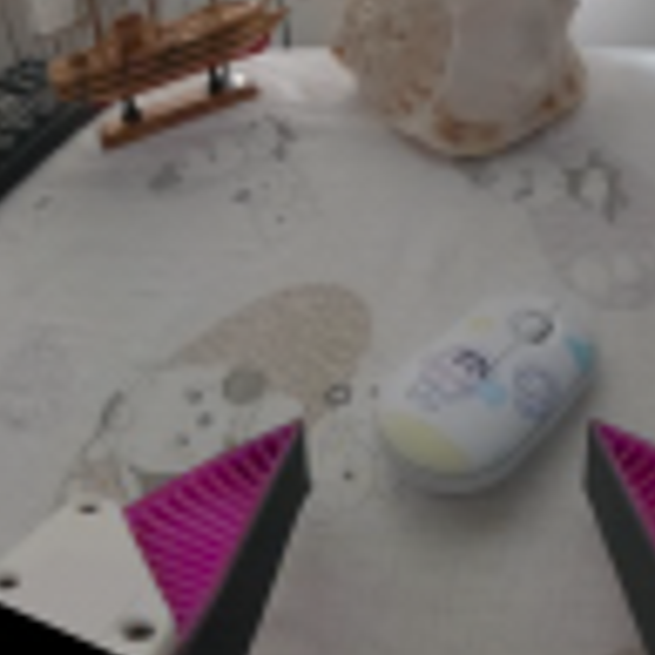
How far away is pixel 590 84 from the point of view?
39.9 centimetres

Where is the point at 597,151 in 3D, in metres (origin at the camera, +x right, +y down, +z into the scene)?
(0.172, -0.110, 0.338)

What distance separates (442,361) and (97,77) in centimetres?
30.9

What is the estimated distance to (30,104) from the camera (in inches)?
16.67

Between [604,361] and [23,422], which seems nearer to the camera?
[604,361]

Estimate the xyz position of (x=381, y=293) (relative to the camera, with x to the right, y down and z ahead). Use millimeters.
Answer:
(26, -16, 286)

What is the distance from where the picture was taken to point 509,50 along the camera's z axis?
1.021ft

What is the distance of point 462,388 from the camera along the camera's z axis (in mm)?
216

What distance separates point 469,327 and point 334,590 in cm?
11.8

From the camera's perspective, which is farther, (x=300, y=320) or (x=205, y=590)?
(x=300, y=320)

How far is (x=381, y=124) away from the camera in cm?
39.1

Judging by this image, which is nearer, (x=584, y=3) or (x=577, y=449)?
(x=577, y=449)

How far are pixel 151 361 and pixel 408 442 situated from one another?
0.133 metres

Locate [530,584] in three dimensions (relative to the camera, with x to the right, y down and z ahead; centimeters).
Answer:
(6.4, 9.2, 18.3)

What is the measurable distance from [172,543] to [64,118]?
417 mm

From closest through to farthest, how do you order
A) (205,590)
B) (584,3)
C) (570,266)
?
1. (205,590)
2. (570,266)
3. (584,3)

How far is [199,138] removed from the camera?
0.408 metres

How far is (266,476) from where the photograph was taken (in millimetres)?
137

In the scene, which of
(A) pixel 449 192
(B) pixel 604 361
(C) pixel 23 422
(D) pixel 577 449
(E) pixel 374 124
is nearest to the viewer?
(D) pixel 577 449

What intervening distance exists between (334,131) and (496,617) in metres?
0.320

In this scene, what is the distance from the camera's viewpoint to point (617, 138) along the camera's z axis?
0.346 metres

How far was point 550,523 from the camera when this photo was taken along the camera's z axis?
19.6 centimetres

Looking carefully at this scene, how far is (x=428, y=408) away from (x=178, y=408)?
111mm
